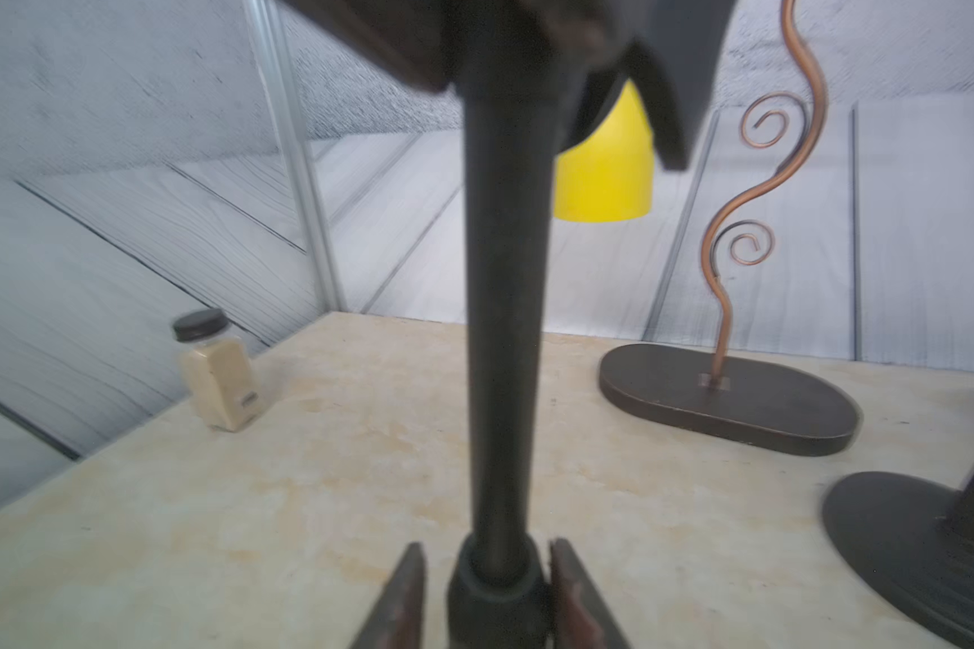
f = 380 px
Question: How far must I push the gripper forward so the fingertips line up with the spice bottle?
A. 105 mm
B. 482 mm
C. 1036 mm
D. 225 mm
Answer: D. 225 mm

Question: Work out how far left or right the spice bottle is from the claw.
A. left 246 mm
B. right 246 mm
Answer: A. left 246 mm

